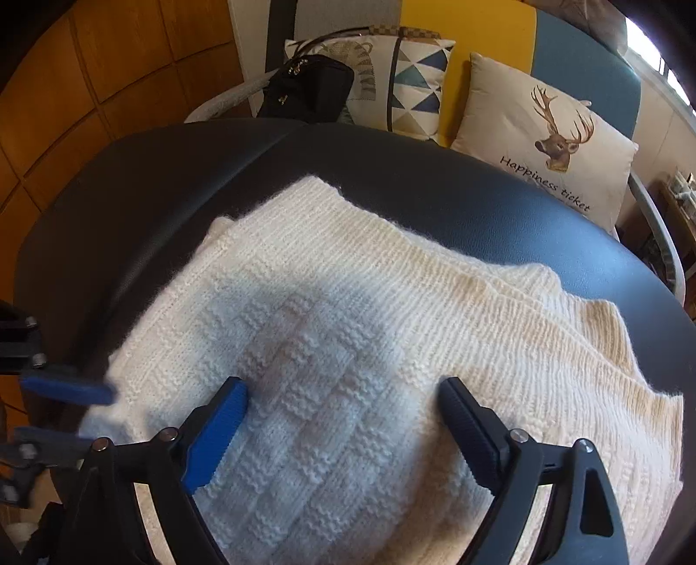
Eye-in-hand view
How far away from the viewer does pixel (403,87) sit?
47.7 centimeters.

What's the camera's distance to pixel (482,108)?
44.4 centimeters.

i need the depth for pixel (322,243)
18.1 centimeters.

